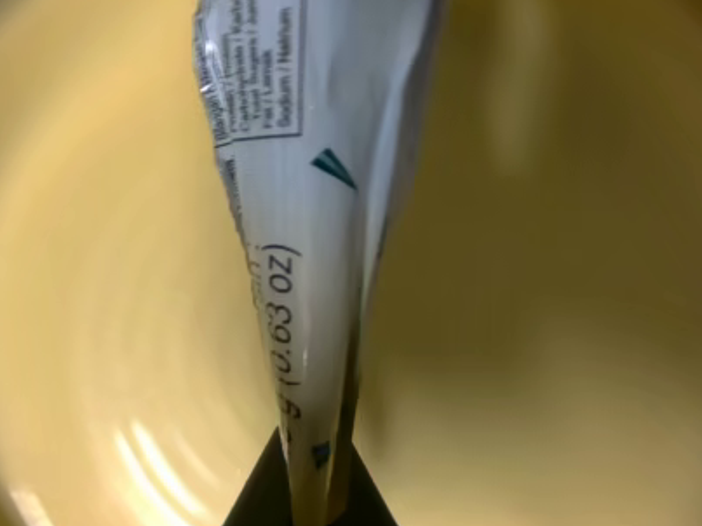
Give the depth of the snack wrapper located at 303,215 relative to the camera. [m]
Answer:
Somewhere near 0.075 m.
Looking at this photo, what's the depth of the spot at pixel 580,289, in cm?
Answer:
Maybe 13.0 cm.
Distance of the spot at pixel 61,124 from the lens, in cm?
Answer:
12.1 cm or so.
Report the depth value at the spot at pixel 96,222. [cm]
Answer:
Looks like 12.6 cm.
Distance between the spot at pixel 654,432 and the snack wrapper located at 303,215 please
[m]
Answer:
About 0.102 m, straight-line.
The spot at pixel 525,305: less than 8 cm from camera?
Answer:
no
